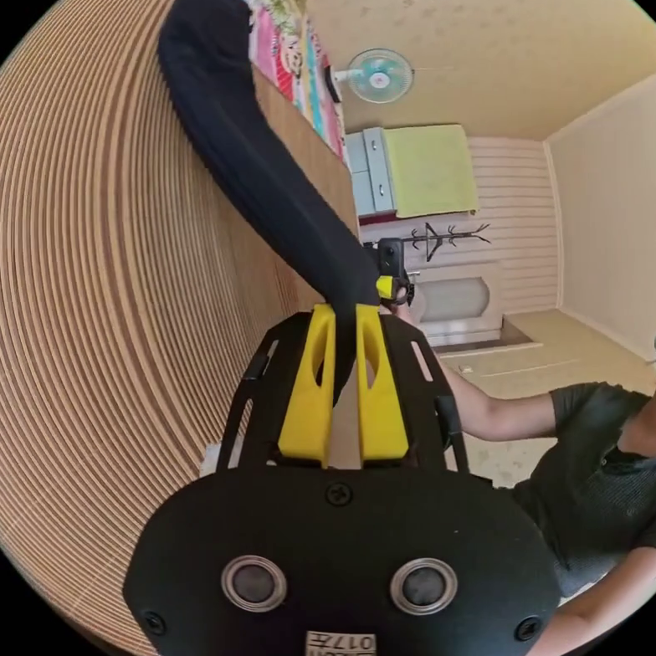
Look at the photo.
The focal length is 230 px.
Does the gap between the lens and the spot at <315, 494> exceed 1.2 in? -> yep
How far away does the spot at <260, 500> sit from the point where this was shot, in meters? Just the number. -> 0.048
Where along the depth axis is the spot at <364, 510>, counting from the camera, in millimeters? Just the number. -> 45
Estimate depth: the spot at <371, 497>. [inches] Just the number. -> 1.9
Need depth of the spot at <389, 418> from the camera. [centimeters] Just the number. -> 7.0
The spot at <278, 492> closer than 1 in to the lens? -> nope
